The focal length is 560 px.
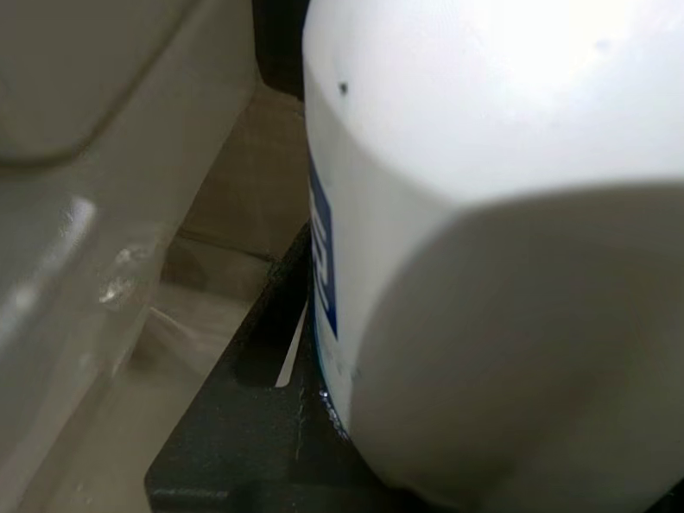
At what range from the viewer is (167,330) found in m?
0.654

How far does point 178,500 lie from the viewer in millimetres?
71

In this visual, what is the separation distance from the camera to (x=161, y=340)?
640 millimetres

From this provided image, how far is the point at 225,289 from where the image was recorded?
68.0 cm

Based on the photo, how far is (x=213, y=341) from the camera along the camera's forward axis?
2.112 feet

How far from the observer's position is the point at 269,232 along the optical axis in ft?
2.140
